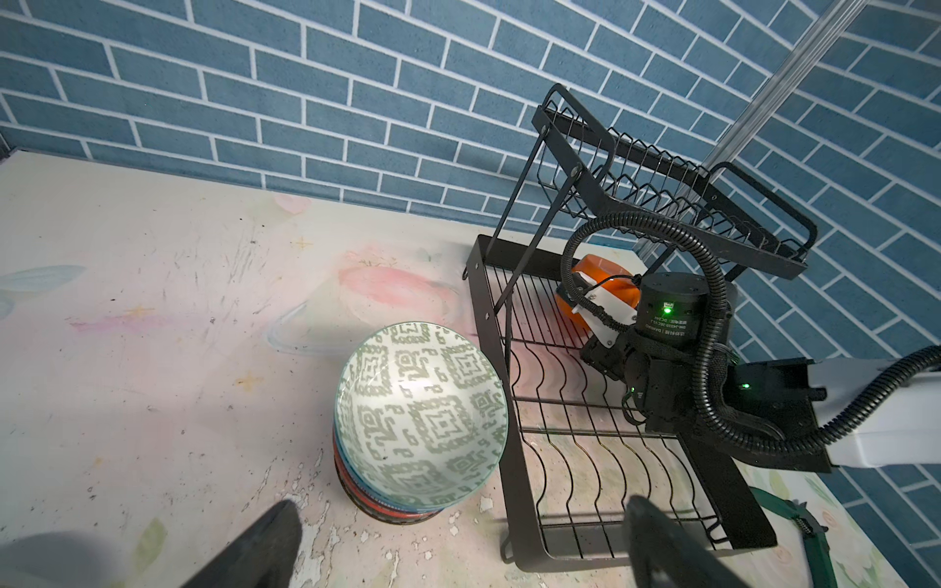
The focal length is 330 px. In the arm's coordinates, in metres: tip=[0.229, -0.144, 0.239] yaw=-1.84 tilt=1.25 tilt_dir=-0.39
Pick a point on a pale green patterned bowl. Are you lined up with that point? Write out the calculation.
Pale green patterned bowl: at (419, 411)
Going straight down, the gripper lands: below the image
Offset right in the image ≈ 0.022 m
Offset up in the image ≈ 0.110 m
Image right, in the arm's axes = (cos(yaw), sin(yaw)) = (cos(-1.84), sin(-1.84)) = (-0.266, -0.964)
Image up, in the arm's axes = (-sin(yaw), cos(yaw)) = (0.964, -0.266)
Move = offset right × image right + offset up × image up = 0.022 × (-0.266, -0.964) + 0.110 × (0.964, -0.266) = (0.100, -0.050) m
New position = tip + move = (0.229, -0.144) + (0.100, -0.050) = (0.329, -0.194) m
Length of the move = √(0.100² + (-0.050)²) = 0.112 m
Lined up (within 0.02 m)? 0.112 ≥ 0.02, so no
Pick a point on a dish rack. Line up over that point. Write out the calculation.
Dish rack: at (580, 460)
Going straight down, the gripper lands: below the image
Offset right in the image ≈ 0.246 m
Offset up in the image ≈ 0.134 m
Image right, in the arm's axes = (cos(yaw), sin(yaw)) = (cos(-1.84), sin(-1.84)) = (-0.266, -0.964)
Image up, in the arm's axes = (-sin(yaw), cos(yaw)) = (0.964, -0.266)
Move = offset right × image right + offset up × image up = 0.246 × (-0.266, -0.964) + 0.134 × (0.964, -0.266) = (0.064, -0.273) m
New position = tip + move = (0.229, -0.144) + (0.064, -0.273) = (0.293, -0.417) m
Length of the move = √(0.064² + (-0.273)²) = 0.280 m
Lined up to begin with (within 0.02 m)? 0.280 ≥ 0.02, so no
